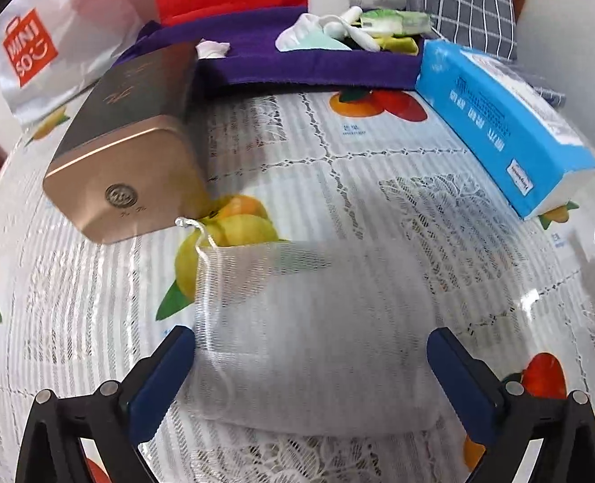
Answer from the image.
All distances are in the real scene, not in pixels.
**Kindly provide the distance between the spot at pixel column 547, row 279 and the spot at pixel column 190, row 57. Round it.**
0.27 meters

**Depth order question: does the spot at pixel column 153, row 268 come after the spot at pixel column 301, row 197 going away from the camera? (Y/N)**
N

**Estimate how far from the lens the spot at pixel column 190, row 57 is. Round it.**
0.14 meters

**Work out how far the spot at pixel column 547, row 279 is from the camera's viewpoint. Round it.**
0.12 meters

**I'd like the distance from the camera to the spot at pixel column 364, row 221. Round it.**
0.14 meters

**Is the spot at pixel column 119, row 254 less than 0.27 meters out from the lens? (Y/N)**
Y

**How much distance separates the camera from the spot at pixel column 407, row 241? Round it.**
0.13 meters

